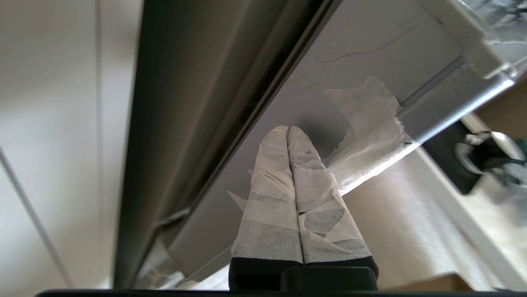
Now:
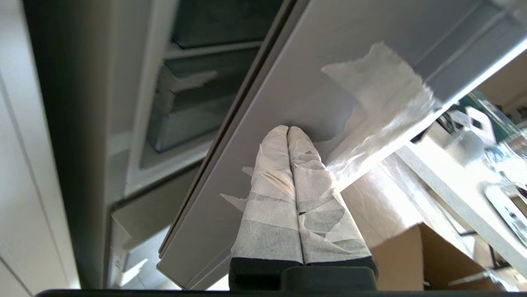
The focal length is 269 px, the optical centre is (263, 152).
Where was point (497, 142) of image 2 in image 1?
out of view
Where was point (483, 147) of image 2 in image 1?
out of view
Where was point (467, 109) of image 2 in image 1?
out of view
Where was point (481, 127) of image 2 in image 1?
out of view
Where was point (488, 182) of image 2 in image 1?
out of view
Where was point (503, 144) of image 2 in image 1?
out of view
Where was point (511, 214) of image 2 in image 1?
out of view
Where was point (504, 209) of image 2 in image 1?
out of view
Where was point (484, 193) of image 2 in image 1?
out of view
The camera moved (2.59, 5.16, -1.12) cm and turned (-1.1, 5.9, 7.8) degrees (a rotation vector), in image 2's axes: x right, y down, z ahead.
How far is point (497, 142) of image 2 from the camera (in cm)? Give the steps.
In image 1: out of view, so can't triangulate
Depth by eye ~ 82.1 cm
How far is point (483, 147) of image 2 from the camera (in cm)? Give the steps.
In image 1: out of view, so can't triangulate
Depth by eye ~ 75.2 cm
